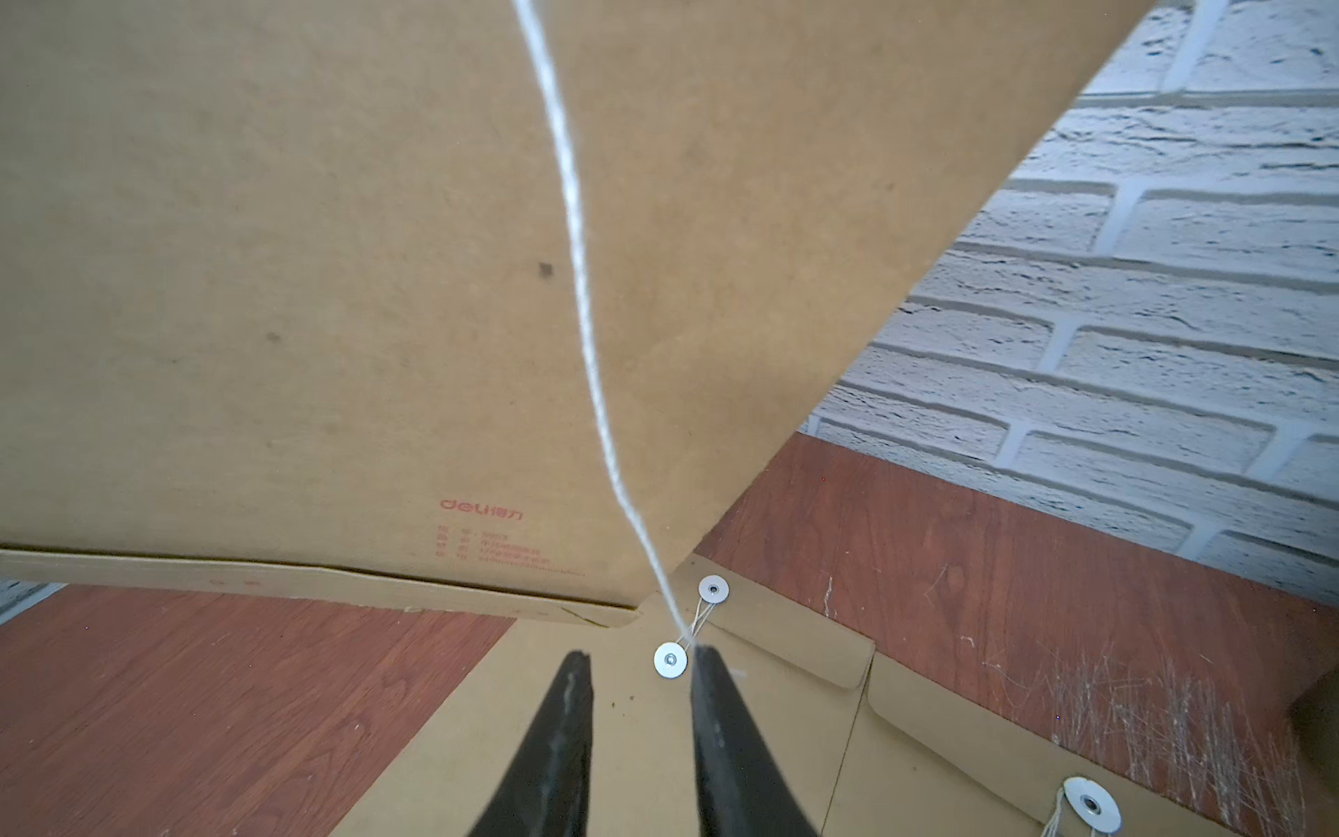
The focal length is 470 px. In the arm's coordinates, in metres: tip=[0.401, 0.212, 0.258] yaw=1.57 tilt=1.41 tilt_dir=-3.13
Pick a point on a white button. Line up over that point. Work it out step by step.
White button: at (713, 588)
Spot straight below the gripper: below the picture
Gap right in the picture ~ 0.038 m
Gap up in the picture ~ 0.180 m
Picture right, in the arm's axes = (cos(yaw), sin(yaw)) = (cos(1.57), sin(1.57)) = (0.001, 1.000)
Picture up, in the arm's axes = (-sin(yaw), cos(yaw)) = (-1.000, 0.001)
Move = gap right * picture right + gap up * picture up = 0.038 * (0.001, 1.000) + 0.180 * (-1.000, 0.001) = (-0.180, 0.038) m
New position = tip + move = (0.401, 0.212) + (-0.180, 0.038) = (0.221, 0.250) m
Distance to move = sqrt((-0.180)**2 + 0.038**2) = 0.184 m
Already lined up (within 0.02 m)? 0.184 >= 0.02, so no
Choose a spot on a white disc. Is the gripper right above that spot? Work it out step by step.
White disc: at (671, 658)
Spot straight below the gripper: below the picture
Gap right in the picture ~ 0.002 m
Gap up in the picture ~ 0.129 m
Picture right, in the arm's axes = (cos(yaw), sin(yaw)) = (cos(1.57), sin(1.57)) = (0.001, 1.000)
Picture up, in the arm's axes = (-sin(yaw), cos(yaw)) = (-1.000, 0.001)
Move = gap right * picture right + gap up * picture up = 0.002 * (0.001, 1.000) + 0.129 * (-1.000, 0.001) = (-0.129, 0.002) m
New position = tip + move = (0.401, 0.212) + (-0.129, 0.002) = (0.272, 0.214) m
Distance to move = sqrt((-0.129)**2 + 0.002**2) = 0.129 m
Lined up (within 0.02 m)? 0.129 >= 0.02, so no
